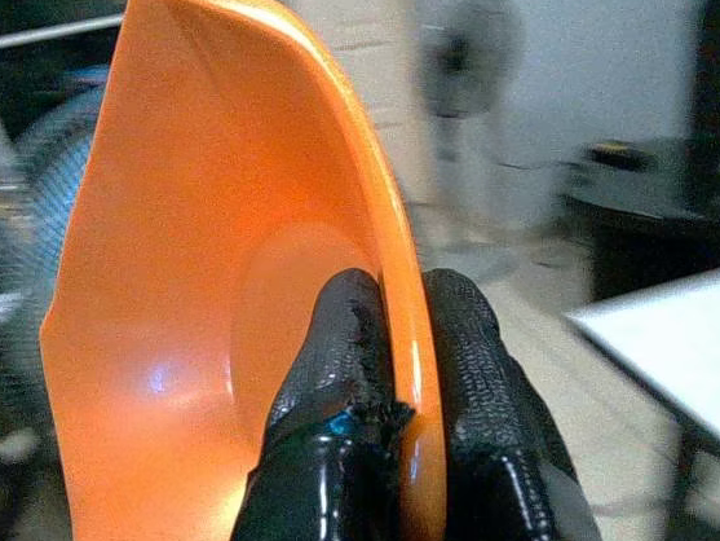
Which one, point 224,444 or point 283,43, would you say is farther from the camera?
point 224,444

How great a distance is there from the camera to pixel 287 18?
83mm

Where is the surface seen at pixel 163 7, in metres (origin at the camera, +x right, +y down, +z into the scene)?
(-0.042, -0.056, 0.108)

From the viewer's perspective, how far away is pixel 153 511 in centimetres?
16.9

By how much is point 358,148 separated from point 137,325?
0.140 metres

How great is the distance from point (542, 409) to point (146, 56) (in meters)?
0.114

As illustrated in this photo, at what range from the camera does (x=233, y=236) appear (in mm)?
157

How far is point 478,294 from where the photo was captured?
0.081 m

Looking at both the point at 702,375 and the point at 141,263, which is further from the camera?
the point at 702,375

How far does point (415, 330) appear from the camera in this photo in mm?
65

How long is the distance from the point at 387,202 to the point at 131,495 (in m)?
0.153

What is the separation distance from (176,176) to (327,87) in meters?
0.090

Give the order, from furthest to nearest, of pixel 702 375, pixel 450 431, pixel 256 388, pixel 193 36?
1. pixel 702 375
2. pixel 256 388
3. pixel 193 36
4. pixel 450 431

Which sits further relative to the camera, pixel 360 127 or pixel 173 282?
pixel 173 282

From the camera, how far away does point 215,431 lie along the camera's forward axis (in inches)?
6.88

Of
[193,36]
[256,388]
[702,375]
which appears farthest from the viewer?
[702,375]

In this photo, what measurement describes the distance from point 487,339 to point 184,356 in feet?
0.449

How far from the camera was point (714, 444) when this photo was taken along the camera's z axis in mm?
358

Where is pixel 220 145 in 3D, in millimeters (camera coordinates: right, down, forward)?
(-37, -33, 135)

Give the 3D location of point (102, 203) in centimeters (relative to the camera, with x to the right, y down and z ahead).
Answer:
(-8.1, -2.1, 16.2)

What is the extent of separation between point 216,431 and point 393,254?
130 mm

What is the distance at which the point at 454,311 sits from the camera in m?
0.075

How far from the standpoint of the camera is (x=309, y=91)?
8.4cm
